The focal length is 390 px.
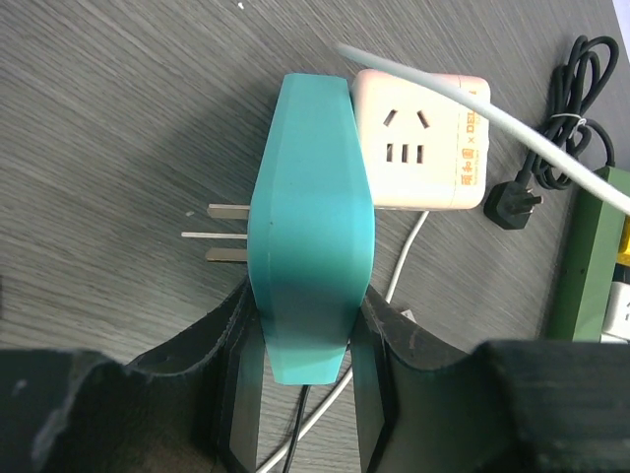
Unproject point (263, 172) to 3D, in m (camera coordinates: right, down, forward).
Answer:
(-0.014, -0.018, 0.106)

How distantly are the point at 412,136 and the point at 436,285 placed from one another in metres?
0.174

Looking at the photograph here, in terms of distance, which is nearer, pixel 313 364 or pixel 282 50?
pixel 313 364

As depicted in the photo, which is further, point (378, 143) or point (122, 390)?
point (378, 143)

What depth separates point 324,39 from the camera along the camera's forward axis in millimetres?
213

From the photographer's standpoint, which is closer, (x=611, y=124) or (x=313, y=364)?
(x=313, y=364)

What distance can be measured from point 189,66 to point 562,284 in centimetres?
46.6

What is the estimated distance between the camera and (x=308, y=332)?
11.8cm

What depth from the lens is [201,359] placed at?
0.073 meters

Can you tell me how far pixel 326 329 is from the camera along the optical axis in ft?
0.380

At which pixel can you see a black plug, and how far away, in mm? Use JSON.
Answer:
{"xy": [513, 202], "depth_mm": 323}

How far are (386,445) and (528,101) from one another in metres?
0.385

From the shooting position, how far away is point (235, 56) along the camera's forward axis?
0.598 feet

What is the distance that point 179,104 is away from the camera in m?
0.169

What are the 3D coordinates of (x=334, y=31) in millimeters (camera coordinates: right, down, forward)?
(10, -117, 216)

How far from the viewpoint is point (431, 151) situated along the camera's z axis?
157mm

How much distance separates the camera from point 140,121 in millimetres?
159

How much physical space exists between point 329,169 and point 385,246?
0.525 ft
